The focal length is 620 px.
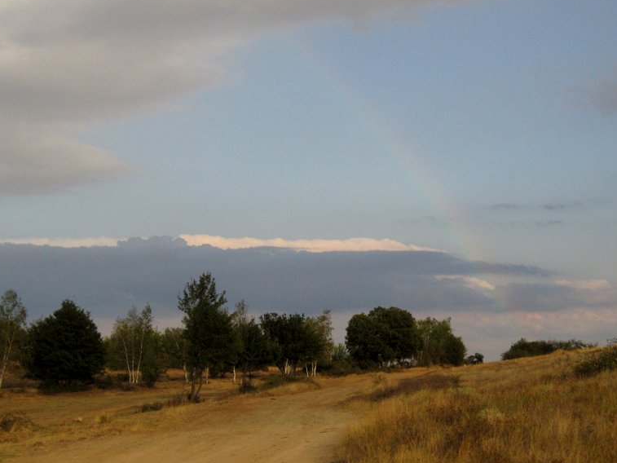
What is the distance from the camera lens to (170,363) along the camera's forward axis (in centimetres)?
7613

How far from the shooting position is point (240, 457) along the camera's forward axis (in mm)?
13824

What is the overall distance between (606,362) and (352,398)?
515 inches

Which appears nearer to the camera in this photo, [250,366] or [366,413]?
[366,413]

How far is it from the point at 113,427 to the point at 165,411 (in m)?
6.74

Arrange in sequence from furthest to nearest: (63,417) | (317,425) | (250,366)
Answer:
(250,366)
(63,417)
(317,425)

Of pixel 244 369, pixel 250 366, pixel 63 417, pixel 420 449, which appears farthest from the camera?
pixel 250 366

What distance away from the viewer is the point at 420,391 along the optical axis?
26412 millimetres

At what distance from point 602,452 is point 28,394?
192ft

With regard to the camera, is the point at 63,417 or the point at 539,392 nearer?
the point at 539,392

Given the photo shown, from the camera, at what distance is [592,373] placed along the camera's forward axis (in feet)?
83.7

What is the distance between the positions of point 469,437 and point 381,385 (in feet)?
95.2

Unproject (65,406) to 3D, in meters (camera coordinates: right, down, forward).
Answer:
(-18.06, 13.01, 45.31)

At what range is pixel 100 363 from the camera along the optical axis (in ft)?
208

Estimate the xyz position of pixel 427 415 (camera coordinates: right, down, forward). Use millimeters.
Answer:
(2727, 4229, 14308)

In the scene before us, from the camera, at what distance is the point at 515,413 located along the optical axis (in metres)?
13.2

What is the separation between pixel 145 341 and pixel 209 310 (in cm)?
4228

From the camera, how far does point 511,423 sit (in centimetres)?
1177

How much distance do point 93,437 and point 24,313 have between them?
4519cm

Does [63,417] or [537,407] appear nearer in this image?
[537,407]

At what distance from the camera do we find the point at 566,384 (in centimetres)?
2096

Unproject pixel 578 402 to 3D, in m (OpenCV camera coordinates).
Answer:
(6.44, 4.09, 15.02)

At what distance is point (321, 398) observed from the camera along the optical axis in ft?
119
